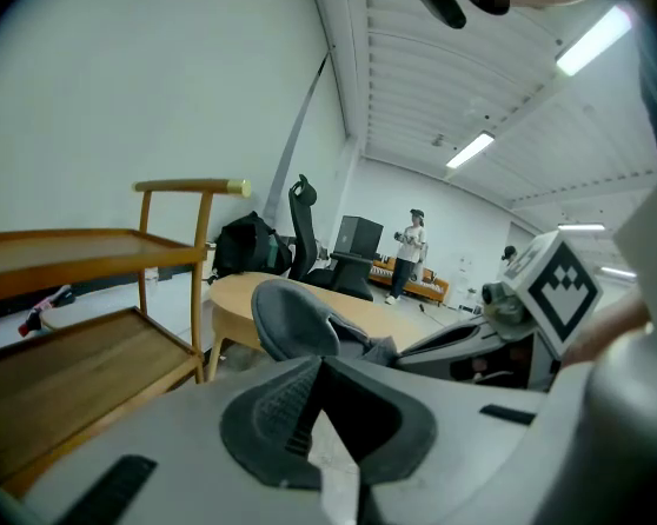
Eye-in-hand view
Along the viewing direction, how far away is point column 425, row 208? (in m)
3.661 meters
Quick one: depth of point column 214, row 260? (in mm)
848 millimeters
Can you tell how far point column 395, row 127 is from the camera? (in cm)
268.2 centimeters
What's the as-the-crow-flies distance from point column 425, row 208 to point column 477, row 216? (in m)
1.388 meters
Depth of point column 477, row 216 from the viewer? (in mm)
3499 millimeters
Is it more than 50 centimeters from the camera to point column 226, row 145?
Yes
